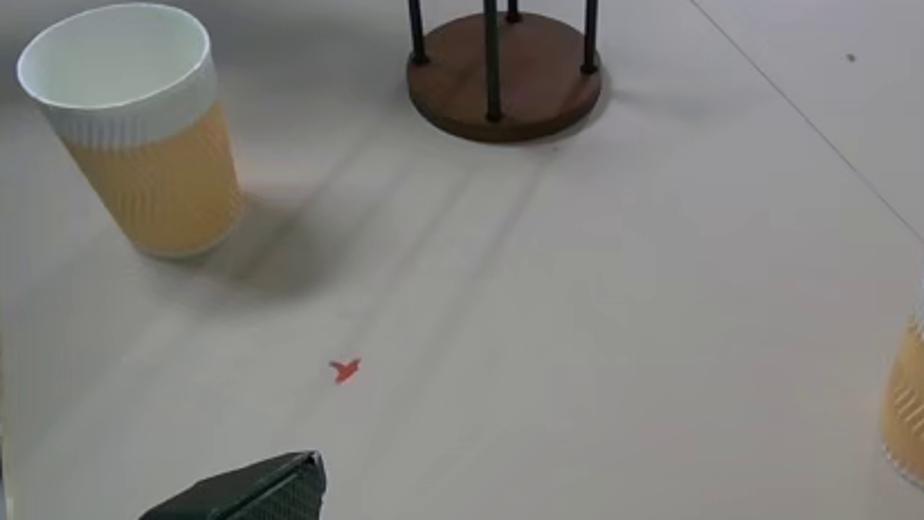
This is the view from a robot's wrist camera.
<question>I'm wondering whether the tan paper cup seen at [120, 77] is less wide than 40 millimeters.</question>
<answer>no</answer>
